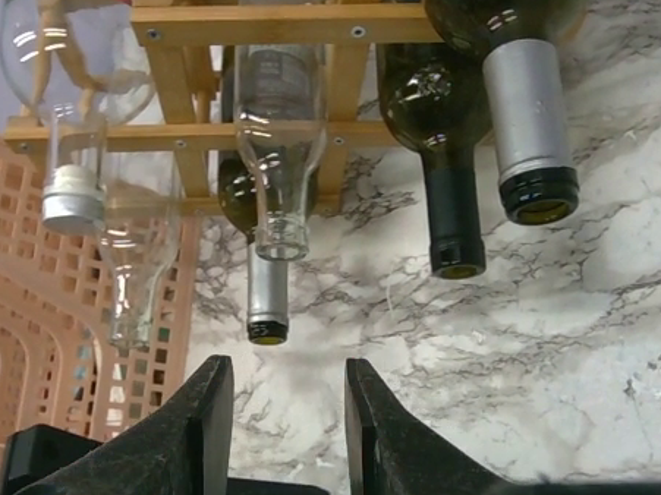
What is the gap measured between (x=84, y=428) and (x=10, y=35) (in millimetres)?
398

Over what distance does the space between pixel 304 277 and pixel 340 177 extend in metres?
0.099

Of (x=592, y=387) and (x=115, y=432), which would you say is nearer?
(x=592, y=387)

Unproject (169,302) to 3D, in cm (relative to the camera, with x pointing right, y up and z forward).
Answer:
(-15.9, -5.5, 62.2)

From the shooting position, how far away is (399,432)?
95 mm

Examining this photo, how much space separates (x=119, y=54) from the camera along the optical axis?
35.8cm

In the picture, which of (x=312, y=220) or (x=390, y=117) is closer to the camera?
(x=390, y=117)

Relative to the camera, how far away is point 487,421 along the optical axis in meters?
0.393

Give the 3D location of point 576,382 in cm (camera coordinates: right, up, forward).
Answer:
(14.1, -7.8, 36.3)

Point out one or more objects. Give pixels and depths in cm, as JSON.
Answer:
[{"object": "wine rack", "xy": [191, 25], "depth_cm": 32.1}]

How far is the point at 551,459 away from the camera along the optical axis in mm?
360

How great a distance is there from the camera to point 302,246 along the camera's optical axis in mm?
358

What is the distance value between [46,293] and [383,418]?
0.496 m

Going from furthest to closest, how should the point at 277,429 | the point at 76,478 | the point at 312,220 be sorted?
the point at 312,220 > the point at 277,429 > the point at 76,478

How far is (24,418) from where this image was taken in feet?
2.136

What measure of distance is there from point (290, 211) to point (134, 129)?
5.10 inches

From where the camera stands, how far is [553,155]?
0.234 meters

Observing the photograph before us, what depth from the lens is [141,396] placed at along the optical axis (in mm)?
583
